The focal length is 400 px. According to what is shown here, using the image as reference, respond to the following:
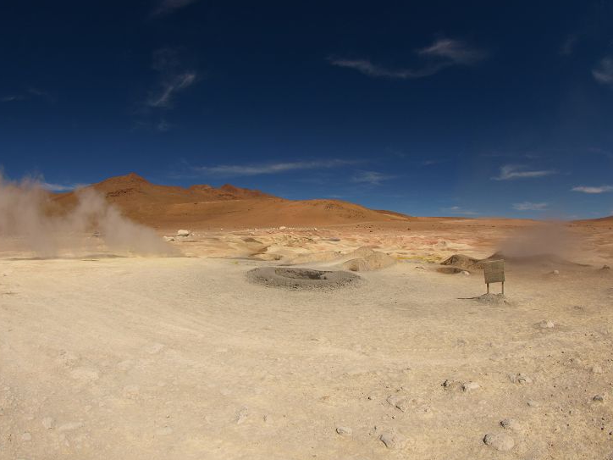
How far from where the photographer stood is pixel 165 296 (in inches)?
336

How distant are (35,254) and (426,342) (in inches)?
588

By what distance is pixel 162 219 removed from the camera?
62243 mm

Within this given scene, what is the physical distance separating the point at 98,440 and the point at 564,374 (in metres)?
4.76

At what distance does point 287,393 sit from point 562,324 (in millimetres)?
4942

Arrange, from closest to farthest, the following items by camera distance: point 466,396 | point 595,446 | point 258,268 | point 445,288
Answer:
point 595,446
point 466,396
point 445,288
point 258,268

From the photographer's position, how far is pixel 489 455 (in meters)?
3.10

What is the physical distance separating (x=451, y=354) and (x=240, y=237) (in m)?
19.5

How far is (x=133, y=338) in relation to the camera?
567 cm

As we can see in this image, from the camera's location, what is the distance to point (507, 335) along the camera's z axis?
6065mm

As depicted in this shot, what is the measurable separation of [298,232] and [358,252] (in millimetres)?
20072

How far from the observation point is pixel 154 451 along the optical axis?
306 centimetres

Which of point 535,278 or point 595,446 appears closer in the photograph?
point 595,446

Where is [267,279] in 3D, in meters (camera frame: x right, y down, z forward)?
(-1.06, 1.33, 10.69)

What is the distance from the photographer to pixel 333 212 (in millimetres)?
67086

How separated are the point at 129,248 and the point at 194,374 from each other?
13.4 meters

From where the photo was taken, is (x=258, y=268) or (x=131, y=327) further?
(x=258, y=268)

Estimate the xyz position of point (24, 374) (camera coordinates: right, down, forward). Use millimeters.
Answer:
(-3015, 1547, 4194)

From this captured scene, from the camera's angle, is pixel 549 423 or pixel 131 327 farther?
pixel 131 327

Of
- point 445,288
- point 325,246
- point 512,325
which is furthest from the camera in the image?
point 325,246

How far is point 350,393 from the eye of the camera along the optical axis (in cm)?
418

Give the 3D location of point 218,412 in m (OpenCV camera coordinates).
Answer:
(-0.82, 1.70, 3.66)

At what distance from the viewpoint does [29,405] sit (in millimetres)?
3591
